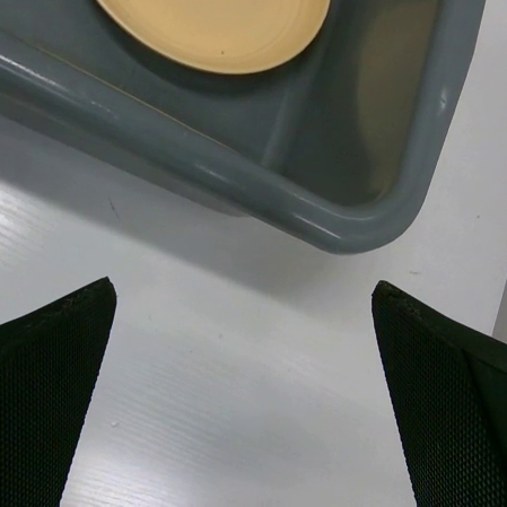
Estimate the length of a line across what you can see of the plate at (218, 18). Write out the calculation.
Real size ≈ 15.2 cm
Opposite edges: (114, 19), (323, 19)
Apparent size = 323 - 114 = 209 px
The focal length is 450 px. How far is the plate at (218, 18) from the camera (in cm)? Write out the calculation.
Depth = focal length * real size / apparent size = 450 * 15.2 / 209 = 32.7 cm
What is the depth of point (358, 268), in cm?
37.0
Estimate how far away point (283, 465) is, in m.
0.33
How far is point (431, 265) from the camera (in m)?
0.40
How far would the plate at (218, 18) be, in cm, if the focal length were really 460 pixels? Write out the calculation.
Depth = focal length * real size / apparent size = 460 * 15.2 / 209 = 33.5 cm
